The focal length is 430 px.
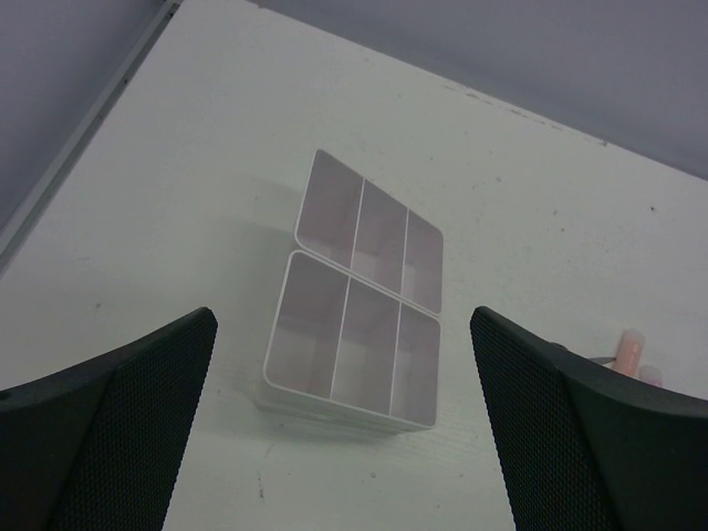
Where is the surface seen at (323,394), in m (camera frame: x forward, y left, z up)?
(0.305, 0.026, -0.089)

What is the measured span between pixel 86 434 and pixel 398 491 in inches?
13.82

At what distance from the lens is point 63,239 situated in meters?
0.39

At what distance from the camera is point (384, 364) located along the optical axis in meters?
0.35

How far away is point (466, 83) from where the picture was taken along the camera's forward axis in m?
0.66

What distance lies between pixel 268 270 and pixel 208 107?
21.7cm

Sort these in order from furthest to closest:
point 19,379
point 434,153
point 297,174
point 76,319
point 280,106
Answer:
point 434,153 → point 280,106 → point 297,174 → point 76,319 → point 19,379

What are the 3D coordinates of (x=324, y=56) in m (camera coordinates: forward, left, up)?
(0.590, 0.050, 0.292)

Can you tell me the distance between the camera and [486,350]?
0.446ft

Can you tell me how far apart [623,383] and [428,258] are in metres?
0.35

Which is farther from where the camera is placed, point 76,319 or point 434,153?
point 434,153

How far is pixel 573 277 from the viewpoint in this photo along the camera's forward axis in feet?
1.78

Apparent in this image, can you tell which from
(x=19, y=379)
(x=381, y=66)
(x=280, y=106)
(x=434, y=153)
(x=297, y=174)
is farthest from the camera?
(x=381, y=66)

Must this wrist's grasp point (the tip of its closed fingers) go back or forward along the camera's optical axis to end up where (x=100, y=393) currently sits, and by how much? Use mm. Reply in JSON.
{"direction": "back", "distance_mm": 62}

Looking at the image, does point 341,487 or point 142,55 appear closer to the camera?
point 341,487

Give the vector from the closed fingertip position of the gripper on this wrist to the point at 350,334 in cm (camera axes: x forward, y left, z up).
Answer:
(27.3, 0.2, -4.0)

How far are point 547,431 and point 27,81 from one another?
0.51m

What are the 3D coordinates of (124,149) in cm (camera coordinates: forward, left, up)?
(44.6, 24.7, 12.4)

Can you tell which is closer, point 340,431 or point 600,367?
point 600,367

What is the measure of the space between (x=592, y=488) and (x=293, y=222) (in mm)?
415

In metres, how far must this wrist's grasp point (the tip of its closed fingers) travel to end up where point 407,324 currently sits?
0.25

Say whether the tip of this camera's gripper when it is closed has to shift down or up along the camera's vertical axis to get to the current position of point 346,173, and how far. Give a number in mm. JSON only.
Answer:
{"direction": "up", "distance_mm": 105}

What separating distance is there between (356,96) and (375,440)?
1.401ft

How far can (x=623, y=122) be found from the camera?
0.69 meters

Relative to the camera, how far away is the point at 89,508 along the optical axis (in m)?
0.08

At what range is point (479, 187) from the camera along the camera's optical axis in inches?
22.24

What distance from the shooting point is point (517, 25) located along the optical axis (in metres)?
0.59
